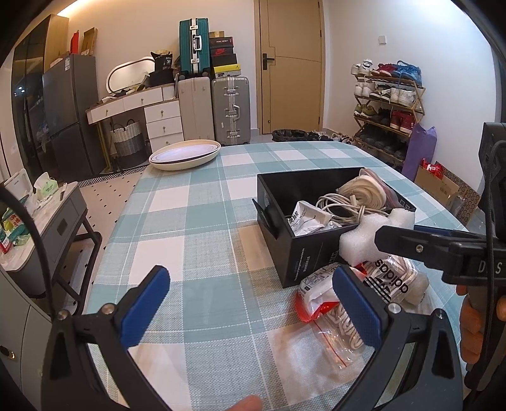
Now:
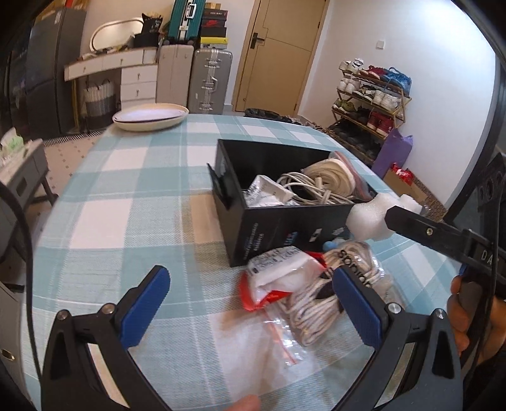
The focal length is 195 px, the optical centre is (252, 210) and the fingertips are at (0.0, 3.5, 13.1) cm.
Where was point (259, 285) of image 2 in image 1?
[311, 299]
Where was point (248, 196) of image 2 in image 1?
[291, 223]
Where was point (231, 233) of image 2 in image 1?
[282, 258]
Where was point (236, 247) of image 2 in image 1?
[287, 270]
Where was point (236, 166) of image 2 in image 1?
[277, 196]
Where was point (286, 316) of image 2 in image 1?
[335, 326]
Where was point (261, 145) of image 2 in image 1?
[296, 174]
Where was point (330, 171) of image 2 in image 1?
[362, 188]
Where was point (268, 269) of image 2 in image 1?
[317, 285]
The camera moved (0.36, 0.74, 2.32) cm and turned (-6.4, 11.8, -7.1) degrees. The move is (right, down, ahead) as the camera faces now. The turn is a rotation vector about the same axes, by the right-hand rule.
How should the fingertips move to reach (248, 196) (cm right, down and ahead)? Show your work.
Match in image 1: (291, 223)
Lens distortion: small
Corrected for the turn = (291, 223) rotated by (6.4, -11.8, 7.1) degrees = (250, 203)
Disparity in y = 203 − 196 = 7 px, too small to triangulate
Depth ≈ 22.5 cm
Right of the camera = (x − centre x) × depth / focal length = (248 − 252) × 22.5 / 195 = -0.5 cm
Down from the camera = (y − centre y) × depth / focal length = (196 − 210) × 22.5 / 195 = -1.6 cm
From the fingertips = (right, down, depth) − fingertips = (-0.5, -1.6, 22.5) − (0.0, 3.5, 13.1) = (-0.5, -5.1, 9.4) cm
Would closing now pinch that exact spot? no
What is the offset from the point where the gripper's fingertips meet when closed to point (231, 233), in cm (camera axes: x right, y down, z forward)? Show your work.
Match in image 1: (282, 258)
Lens distortion: small
Corrected for the turn = (282, 258) rotated by (6.4, -11.8, 7.1) degrees = (237, 236)
Disparity in x = 237 − 231 = 6 px, too small to triangulate
Depth ≈ 16.2 cm
Right of the camera = (x − centre x) × depth / focal length = (231 − 252) × 16.2 / 195 = -1.7 cm
Down from the camera = (y − centre y) × depth / focal length = (233 − 210) × 16.2 / 195 = 1.9 cm
From the fingertips = (right, down, depth) − fingertips = (-1.7, 1.9, 16.2) − (0.0, 3.5, 13.1) = (-1.7, -1.6, 3.1) cm
Would closing now pinch that exact spot? no
